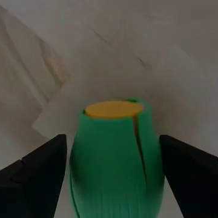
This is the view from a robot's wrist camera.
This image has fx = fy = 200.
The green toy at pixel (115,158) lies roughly 0.8in from the fingertips.
